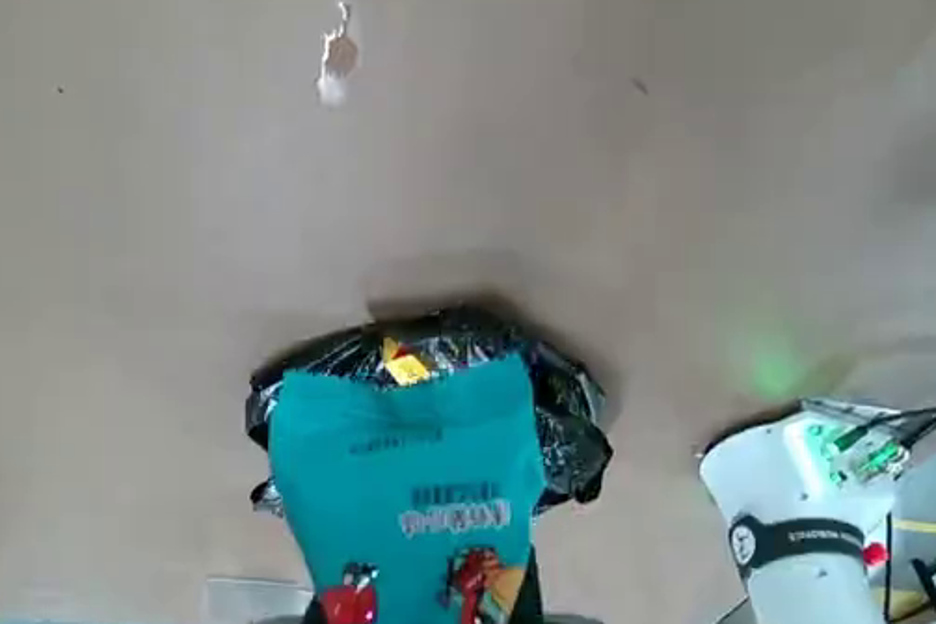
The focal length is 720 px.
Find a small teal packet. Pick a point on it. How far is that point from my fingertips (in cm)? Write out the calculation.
Where the fingertips would meet: at (439, 572), depth ≈ 15.6 cm
Small teal packet: at (412, 485), depth ≈ 12.2 cm
Ahead = object depth − fingertip depth = 12.2 − 15.6 = -3.4 cm
Right of the fingertips ≈ -0.3 cm
Down from the fingertips ≈ -2.7 cm
Straight-line distance = √(ahead² + right² + down²) = √((-3.4)² + (-0.3)² + (-2.7)²) = 4.4 cm
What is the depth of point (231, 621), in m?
1.06
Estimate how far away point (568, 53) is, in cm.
47.7
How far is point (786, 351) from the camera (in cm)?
69.2
